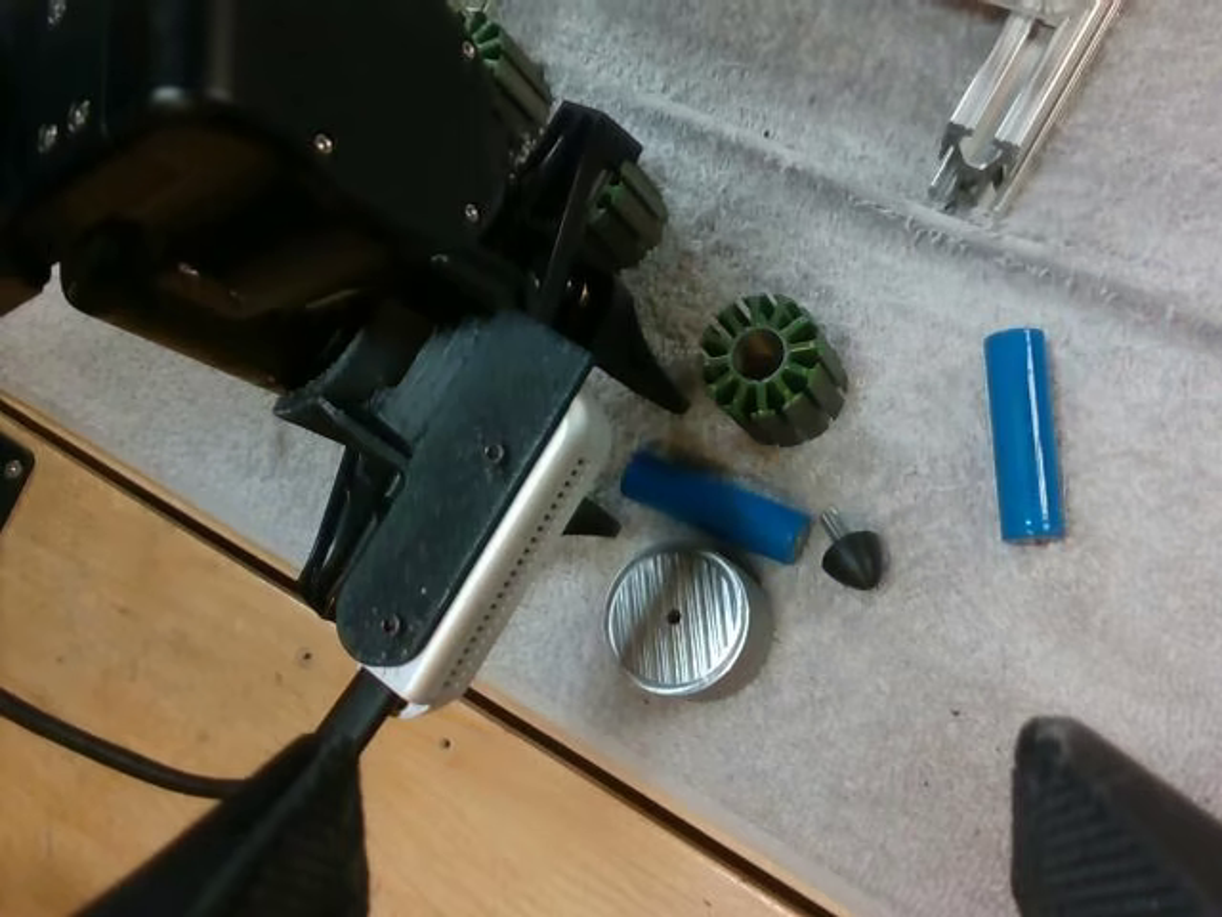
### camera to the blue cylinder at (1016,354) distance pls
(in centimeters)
Looking through the camera, the blue cylinder at (1016,354) is about 35.8 cm away.

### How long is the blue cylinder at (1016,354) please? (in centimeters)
Measured along its longest side, the blue cylinder at (1016,354) is about 6.6 cm.

